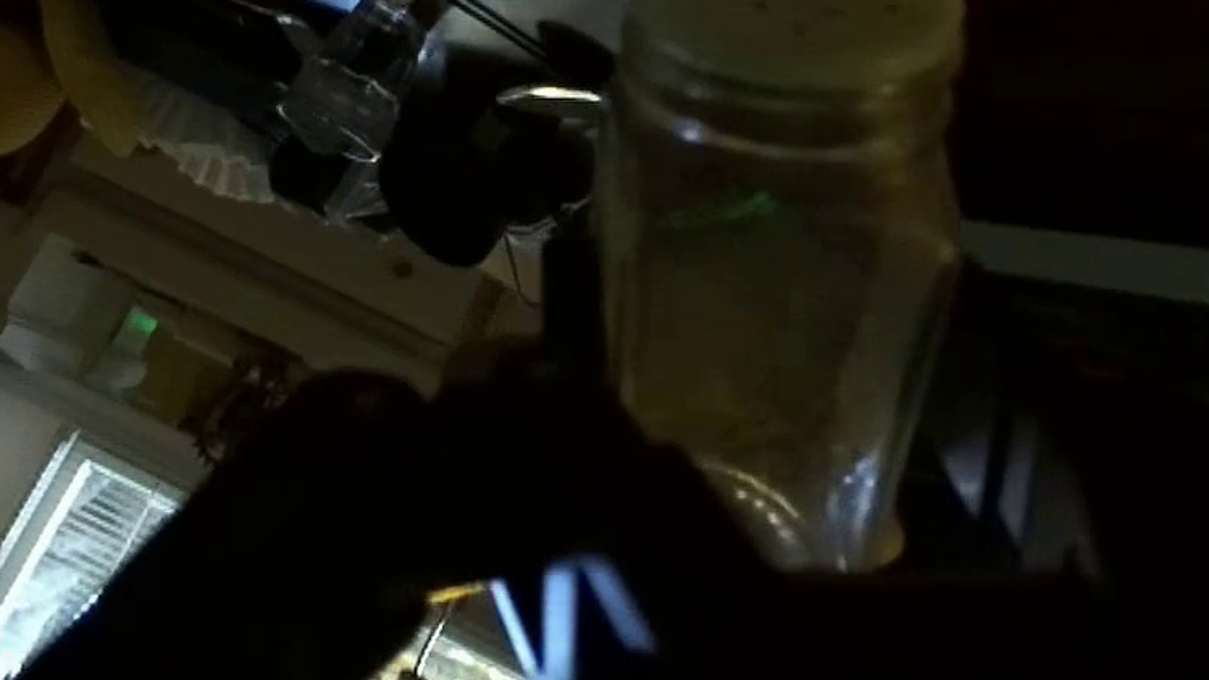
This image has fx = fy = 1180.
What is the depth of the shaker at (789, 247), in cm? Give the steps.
True span: about 4.5 cm
Edge pixels: (596, 238), (958, 256)
Span in the image = sqrt((958 - 596)^2 + (256 - 238)^2) = 362 px
Depth = focal length * true span / span in the image = 1180 * 4.5 / 362 = 14.7 cm
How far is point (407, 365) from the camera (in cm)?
194.4
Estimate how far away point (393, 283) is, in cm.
191.1
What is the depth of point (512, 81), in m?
0.581
